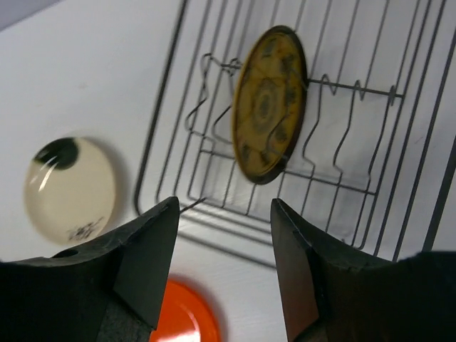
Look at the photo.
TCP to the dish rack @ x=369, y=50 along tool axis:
23.1 cm
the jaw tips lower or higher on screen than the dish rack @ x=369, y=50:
lower
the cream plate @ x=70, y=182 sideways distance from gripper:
23.3 cm left
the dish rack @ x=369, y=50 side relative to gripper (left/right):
right
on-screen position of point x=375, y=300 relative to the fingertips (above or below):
below
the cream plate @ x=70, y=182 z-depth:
40.2 cm
